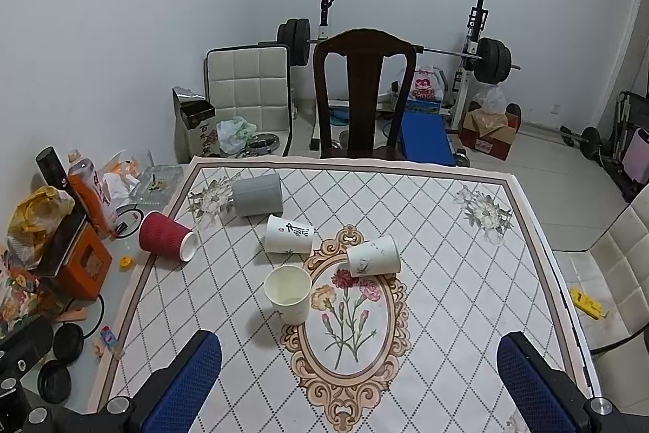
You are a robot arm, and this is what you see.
Question: Trimming one side off the image so that the white chair at (x=642, y=259) stays in, which side goes, the left or right?
[1] left
[2] right
Answer: 1

Question: If pixels are streamed from the bottom row upward, does the dark wooden chair at (x=357, y=87) arrive after the grey cup at (x=258, y=195)?
[1] no
[2] yes
Answer: 2

Question: To list the dark wooden chair at (x=357, y=87) ahead of the grey cup at (x=258, y=195) when naming things across the image from one edge to the other, which edge, right or left, do you begin at?
[1] left
[2] right
Answer: 2

Question: In a nearest-first ordering of the red ribbed cup at (x=167, y=237) and the dark wooden chair at (x=357, y=87) by distance from the camera, would placing the dark wooden chair at (x=357, y=87) first be correct or wrong?
[1] correct
[2] wrong
Answer: 2

Question: Which way, right or left in the camera view, would the red ribbed cup at (x=167, y=237) need to slide to close the horizontal gap with the dark wooden chair at (x=357, y=87)?
[1] left
[2] right
Answer: 2

Question: Suppose a depth sensor read the white chair at (x=642, y=259) as exactly as far away as the dark wooden chair at (x=357, y=87), and the reading for the dark wooden chair at (x=357, y=87) was accurate. Was the reading for the white chair at (x=642, y=259) too low or too high?
[1] too high
[2] too low
Answer: 1

